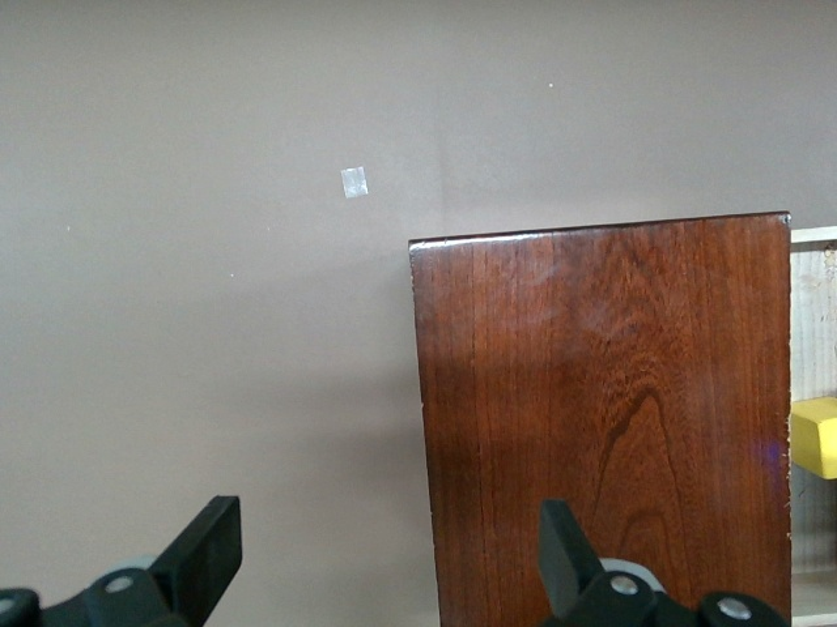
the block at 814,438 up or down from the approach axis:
down
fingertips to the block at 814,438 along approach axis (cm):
23.5
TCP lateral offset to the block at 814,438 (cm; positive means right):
32.3
